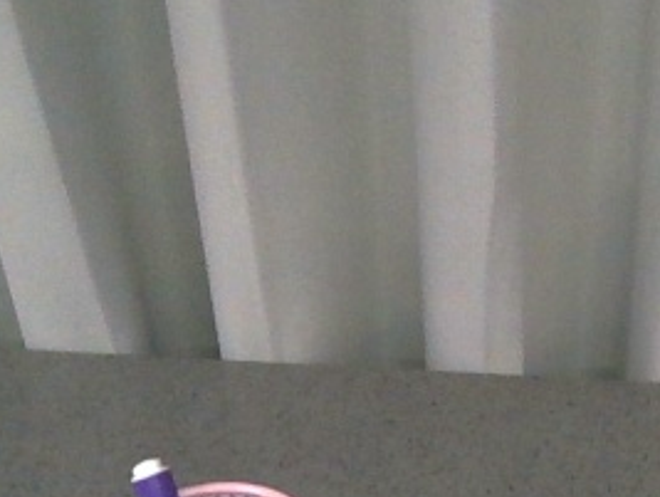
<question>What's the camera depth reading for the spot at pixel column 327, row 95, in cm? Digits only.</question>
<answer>62.0</answer>
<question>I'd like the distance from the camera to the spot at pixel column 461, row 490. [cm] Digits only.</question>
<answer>53.6</answer>
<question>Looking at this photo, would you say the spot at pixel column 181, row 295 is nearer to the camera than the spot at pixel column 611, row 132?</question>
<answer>No</answer>
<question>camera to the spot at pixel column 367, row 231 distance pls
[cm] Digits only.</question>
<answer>67.7</answer>
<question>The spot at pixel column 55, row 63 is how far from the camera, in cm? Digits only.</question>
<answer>62.3</answer>
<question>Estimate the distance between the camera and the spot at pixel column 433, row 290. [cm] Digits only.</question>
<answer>64.2</answer>
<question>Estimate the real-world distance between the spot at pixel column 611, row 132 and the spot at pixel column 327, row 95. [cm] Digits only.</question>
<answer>17.8</answer>
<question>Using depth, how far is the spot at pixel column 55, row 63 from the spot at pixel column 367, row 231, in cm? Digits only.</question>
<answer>21.8</answer>
